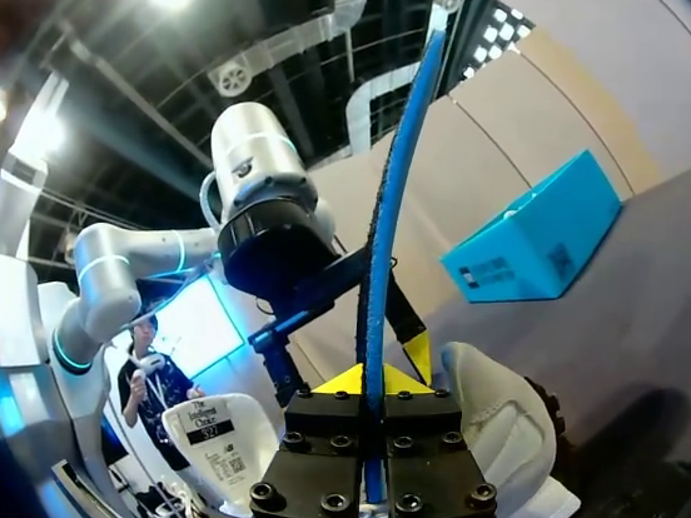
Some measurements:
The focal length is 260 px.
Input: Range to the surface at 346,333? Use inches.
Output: 67.1
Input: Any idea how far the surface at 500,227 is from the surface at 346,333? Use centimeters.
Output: 148.6
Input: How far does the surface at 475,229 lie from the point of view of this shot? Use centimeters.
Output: 173.0
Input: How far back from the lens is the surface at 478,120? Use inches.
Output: 65.1
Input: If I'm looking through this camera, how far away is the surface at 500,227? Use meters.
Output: 0.339
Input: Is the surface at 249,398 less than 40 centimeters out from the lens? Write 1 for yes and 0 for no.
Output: 1
